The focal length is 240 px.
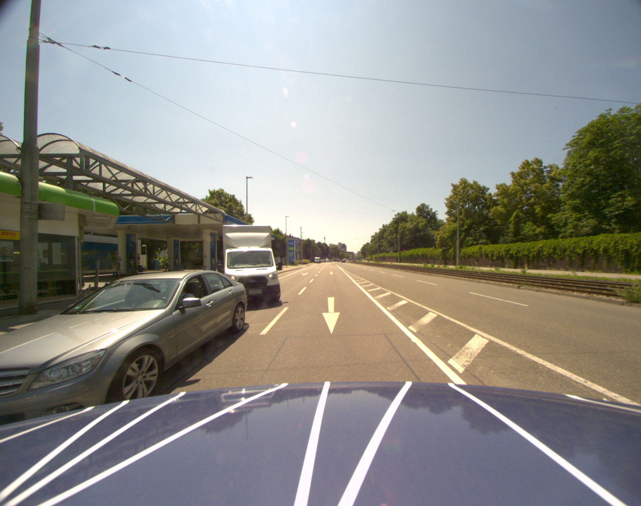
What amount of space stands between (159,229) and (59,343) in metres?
26.1

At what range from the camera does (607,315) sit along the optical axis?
6.37 meters

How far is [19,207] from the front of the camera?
277 inches

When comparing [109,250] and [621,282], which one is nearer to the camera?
[621,282]

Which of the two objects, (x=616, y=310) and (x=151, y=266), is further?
(x=151, y=266)

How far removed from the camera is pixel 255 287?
834 centimetres

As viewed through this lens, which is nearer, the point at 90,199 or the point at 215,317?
the point at 215,317

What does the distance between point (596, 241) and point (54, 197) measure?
105 feet

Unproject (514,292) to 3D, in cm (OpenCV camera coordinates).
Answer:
(886, 182, 1061)

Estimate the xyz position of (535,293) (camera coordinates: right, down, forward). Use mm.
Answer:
(9427, 1805, 10201)

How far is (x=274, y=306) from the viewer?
900cm

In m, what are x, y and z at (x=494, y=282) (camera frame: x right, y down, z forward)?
(11.24, 1.91, 15.07)

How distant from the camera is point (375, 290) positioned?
12057 mm

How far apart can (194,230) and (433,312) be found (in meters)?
24.8

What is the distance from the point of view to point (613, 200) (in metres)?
19.0

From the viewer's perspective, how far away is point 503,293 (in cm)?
1051

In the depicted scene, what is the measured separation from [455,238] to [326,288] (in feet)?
113

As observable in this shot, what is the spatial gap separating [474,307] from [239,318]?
288 inches

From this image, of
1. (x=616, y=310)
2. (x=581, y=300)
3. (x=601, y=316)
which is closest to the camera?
(x=601, y=316)

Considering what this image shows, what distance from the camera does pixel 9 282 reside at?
11539 millimetres

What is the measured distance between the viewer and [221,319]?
4512mm

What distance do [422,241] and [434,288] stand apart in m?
59.9

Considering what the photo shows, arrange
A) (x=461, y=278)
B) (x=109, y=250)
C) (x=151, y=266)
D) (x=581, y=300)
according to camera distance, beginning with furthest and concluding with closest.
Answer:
(x=151, y=266)
(x=109, y=250)
(x=461, y=278)
(x=581, y=300)
